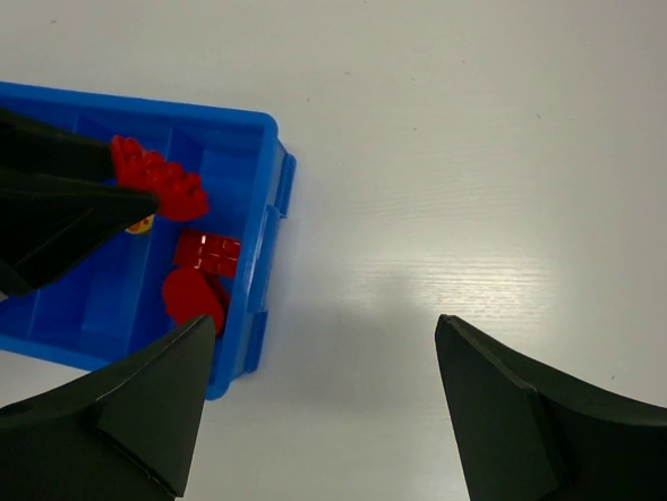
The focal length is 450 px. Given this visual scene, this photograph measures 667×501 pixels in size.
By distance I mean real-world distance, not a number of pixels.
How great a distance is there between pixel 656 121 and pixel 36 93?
18.89 inches

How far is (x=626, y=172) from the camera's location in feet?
1.15

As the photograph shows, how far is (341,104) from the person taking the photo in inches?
15.26

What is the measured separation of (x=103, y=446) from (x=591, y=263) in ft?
1.20

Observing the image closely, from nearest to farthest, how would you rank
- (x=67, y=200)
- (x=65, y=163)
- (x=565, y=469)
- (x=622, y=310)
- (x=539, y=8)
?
(x=565, y=469)
(x=67, y=200)
(x=65, y=163)
(x=622, y=310)
(x=539, y=8)

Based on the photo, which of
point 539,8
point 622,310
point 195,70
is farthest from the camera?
point 195,70

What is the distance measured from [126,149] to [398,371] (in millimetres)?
254

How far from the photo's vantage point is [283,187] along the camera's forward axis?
0.35 metres

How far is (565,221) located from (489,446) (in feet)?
0.99

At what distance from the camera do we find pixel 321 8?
399mm

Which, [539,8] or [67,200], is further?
[539,8]

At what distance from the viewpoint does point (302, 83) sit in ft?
1.29

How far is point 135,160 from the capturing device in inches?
10.39

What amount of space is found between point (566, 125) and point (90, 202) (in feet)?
1.15

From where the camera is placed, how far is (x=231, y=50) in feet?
1.33

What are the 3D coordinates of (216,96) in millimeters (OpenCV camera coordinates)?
(-106, -139, 404)

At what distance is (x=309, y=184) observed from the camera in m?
0.38

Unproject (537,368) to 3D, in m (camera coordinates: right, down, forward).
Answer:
(0.044, 0.025, 0.095)

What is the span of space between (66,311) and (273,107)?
0.819ft

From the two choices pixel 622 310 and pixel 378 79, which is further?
pixel 378 79

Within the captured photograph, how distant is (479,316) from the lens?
354 millimetres

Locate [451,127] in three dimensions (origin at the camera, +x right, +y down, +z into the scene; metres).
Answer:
(0.098, -0.102, 0.373)

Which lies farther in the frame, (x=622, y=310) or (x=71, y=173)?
(x=622, y=310)
